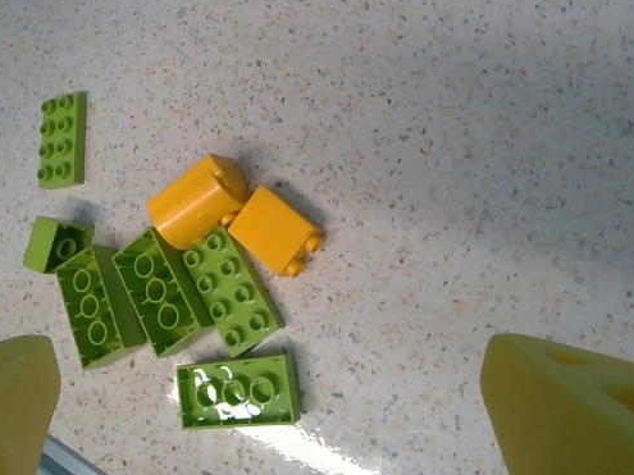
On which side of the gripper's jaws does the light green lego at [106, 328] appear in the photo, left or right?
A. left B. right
A.
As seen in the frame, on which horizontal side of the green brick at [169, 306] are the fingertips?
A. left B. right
B.
